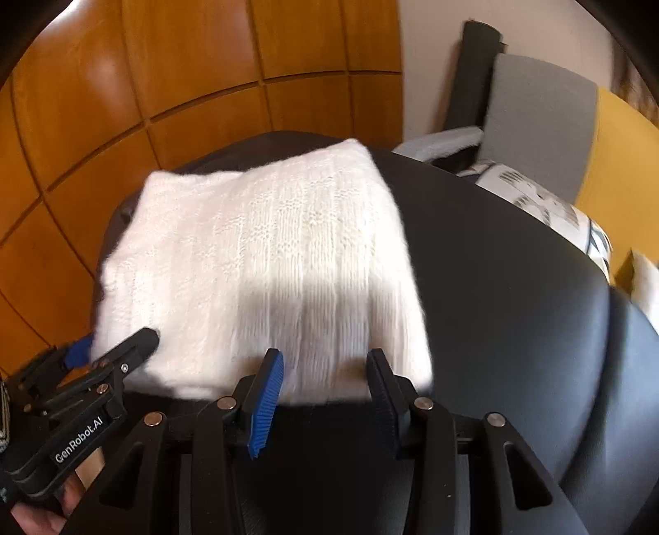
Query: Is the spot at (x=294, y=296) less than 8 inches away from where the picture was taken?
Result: yes
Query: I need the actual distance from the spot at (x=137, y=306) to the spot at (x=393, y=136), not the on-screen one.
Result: 53.3 inches or so.
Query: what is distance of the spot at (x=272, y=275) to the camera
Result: About 5.7 inches.
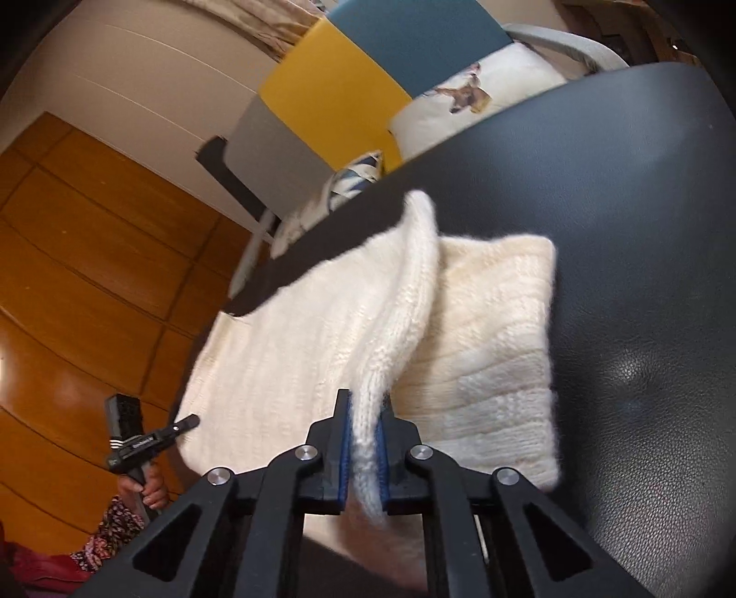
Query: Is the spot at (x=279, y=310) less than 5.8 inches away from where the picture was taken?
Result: no
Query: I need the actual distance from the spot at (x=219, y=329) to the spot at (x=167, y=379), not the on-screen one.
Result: 38.0 inches or so.
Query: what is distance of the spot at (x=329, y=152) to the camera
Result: About 32.5 inches.
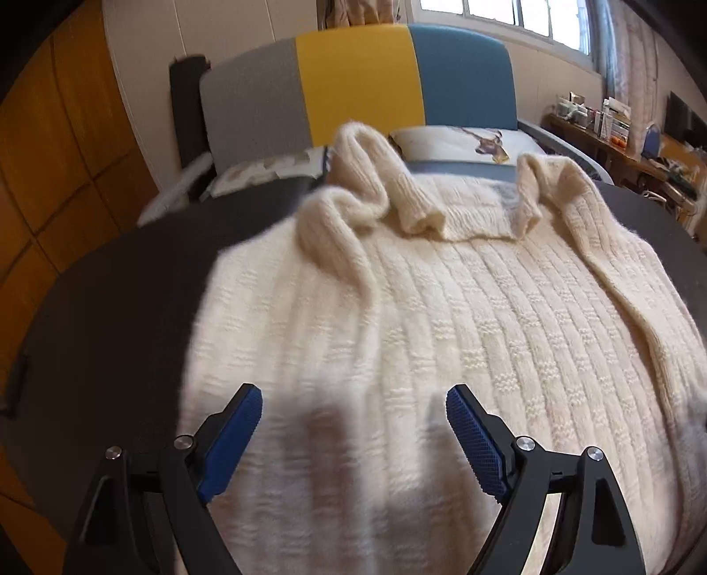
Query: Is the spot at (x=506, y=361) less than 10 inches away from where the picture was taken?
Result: yes
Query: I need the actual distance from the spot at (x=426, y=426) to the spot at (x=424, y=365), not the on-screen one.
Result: 1.3 inches or so.
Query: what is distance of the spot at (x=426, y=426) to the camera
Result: About 4.7 inches.
